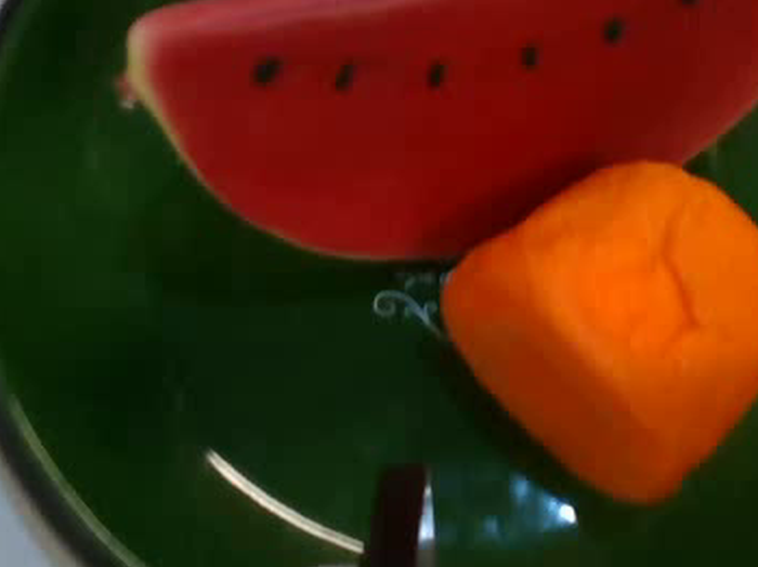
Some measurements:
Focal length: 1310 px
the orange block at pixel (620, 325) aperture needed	6.6cm
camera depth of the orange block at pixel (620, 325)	24.1cm
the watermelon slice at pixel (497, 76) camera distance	25.6cm
